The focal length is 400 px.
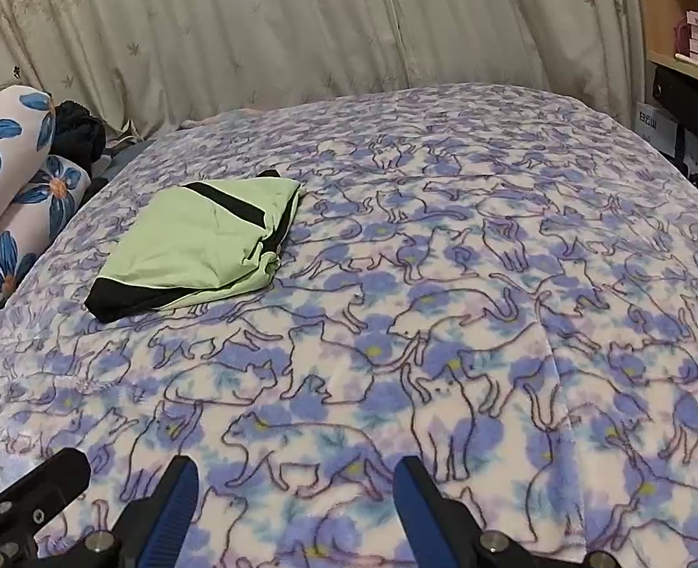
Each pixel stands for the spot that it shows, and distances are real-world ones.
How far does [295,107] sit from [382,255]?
0.950 metres

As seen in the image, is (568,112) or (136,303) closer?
(136,303)

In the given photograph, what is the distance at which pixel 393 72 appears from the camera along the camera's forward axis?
1.278 m

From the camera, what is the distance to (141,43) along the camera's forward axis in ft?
3.730

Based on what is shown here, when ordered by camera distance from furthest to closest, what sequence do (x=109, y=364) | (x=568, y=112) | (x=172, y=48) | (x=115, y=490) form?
(x=172, y=48), (x=568, y=112), (x=109, y=364), (x=115, y=490)

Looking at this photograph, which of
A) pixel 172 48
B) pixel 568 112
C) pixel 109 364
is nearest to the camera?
pixel 109 364

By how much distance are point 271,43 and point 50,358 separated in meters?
1.272

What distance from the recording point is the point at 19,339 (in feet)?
1.552

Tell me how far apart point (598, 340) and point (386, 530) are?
275 mm

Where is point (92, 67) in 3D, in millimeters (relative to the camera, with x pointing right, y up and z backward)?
(-905, 885, -1109)

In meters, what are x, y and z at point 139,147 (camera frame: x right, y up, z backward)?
(-0.740, 0.542, -1.264)

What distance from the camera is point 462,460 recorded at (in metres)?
0.258

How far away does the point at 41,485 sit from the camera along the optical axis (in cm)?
9.0

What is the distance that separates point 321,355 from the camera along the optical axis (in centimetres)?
36.8

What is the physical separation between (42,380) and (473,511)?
50.1 centimetres

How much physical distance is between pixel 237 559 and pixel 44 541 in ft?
0.601

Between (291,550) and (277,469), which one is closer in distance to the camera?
(291,550)

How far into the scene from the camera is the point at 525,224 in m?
0.507

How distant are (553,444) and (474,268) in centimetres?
23.3

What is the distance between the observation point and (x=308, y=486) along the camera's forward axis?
25.7 centimetres

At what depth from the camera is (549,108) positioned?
91.6 cm

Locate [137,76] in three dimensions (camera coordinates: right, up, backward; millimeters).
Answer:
(-743, 831, -1197)

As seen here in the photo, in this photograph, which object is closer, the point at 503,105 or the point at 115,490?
the point at 115,490
